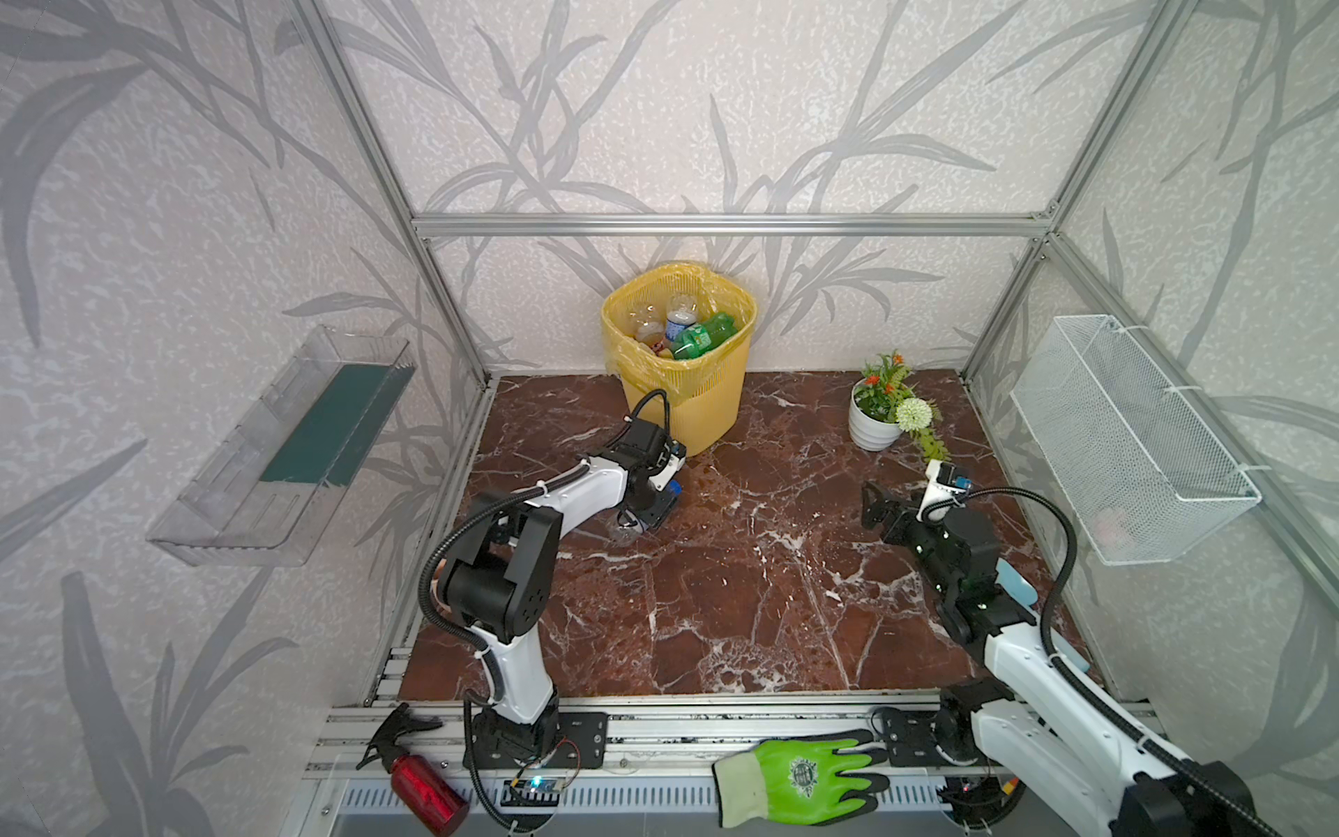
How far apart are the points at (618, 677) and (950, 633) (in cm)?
49.5
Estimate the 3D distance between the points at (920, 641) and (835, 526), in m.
0.24
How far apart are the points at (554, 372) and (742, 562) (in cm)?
65.8
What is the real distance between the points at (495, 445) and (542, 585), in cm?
66.9
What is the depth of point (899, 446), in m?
1.09
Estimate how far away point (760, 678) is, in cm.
80.9
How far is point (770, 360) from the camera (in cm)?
124.6
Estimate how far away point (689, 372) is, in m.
0.86
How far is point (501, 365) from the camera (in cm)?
124.7
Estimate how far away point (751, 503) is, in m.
1.01
